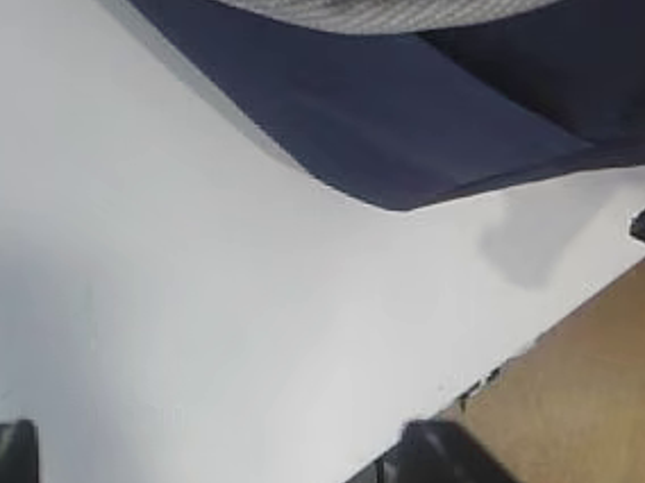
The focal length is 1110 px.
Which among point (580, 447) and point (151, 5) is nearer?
point (151, 5)

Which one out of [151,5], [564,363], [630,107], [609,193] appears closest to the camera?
[630,107]

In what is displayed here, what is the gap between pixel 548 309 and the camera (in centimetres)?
43.1

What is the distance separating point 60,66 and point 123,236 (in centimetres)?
5.9

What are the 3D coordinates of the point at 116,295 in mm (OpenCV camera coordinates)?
(-67, 18, 358)

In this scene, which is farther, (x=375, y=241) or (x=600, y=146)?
(x=375, y=241)

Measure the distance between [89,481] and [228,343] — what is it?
0.064 m

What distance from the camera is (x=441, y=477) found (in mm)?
104

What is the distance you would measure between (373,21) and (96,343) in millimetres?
169

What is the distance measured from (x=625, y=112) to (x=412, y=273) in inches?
6.61

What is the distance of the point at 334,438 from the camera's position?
0.392m

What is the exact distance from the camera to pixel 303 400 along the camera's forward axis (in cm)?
38.7

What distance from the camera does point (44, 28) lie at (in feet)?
1.137

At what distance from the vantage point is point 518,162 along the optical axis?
0.951 feet

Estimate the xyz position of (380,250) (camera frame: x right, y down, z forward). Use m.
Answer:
(0.020, 0.003, 0.400)

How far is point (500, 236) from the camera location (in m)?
0.422

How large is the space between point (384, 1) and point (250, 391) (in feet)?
0.607

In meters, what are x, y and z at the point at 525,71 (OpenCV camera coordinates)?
(0.044, -0.037, 0.251)

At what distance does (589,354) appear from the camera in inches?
48.61

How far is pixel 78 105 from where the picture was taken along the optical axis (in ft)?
1.153

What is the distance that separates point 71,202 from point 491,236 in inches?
6.22

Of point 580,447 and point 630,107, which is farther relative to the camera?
point 580,447

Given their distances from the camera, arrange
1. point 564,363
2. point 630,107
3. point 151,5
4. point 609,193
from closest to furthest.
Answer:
point 630,107, point 151,5, point 609,193, point 564,363
